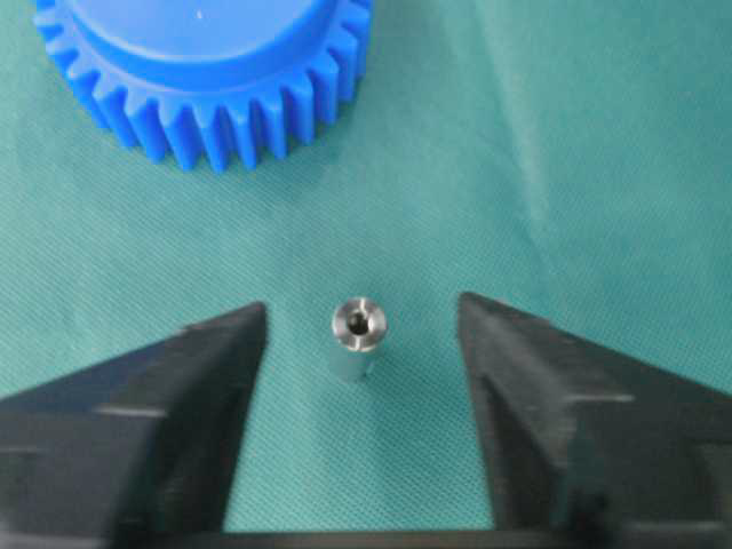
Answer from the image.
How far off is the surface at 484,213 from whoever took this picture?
around 22 cm

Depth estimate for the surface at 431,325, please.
around 21 cm

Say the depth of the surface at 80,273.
around 21 cm

